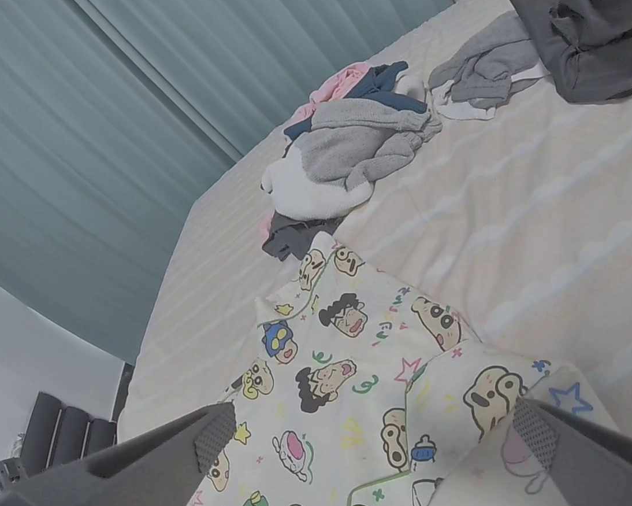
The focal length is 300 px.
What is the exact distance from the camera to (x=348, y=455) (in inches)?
8.06

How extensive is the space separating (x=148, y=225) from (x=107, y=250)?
312mm

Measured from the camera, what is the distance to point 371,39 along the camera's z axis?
1.197 metres

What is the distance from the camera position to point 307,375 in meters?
0.283

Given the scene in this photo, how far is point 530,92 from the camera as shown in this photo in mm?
311

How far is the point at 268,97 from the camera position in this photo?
4.215ft

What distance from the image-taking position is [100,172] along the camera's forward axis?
132.1 cm

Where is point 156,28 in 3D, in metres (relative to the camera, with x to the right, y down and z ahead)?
(-0.698, -0.920, 1.018)

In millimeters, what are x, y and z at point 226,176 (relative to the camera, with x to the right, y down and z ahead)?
(-381, -319, 1238)

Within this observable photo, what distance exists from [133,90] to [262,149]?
71.3 cm

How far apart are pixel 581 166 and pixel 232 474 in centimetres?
46.1

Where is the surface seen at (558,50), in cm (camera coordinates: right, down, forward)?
(28.7, -25.6, 24.8)

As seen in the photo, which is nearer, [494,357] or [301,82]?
[494,357]

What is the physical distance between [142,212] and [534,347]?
1.716m

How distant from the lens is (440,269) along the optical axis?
0.840 ft

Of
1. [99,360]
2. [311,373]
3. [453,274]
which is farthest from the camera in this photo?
[99,360]

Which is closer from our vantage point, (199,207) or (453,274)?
(453,274)

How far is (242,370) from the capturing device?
364mm

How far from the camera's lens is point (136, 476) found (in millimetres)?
50

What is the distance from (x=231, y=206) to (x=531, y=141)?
2.532ft

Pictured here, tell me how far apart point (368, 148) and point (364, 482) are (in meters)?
0.395

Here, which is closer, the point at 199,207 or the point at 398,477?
the point at 398,477

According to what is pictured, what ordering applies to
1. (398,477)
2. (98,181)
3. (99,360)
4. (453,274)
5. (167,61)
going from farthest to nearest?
(99,360) → (98,181) → (167,61) → (453,274) → (398,477)
